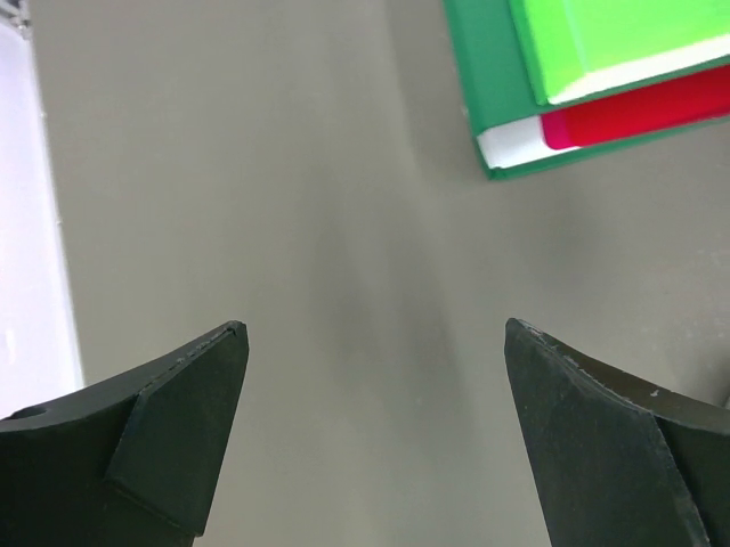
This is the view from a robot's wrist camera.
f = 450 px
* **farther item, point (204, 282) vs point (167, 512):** Point (204, 282).
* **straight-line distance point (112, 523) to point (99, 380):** 297 millimeters.
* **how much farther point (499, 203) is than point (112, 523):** 158 millimeters.
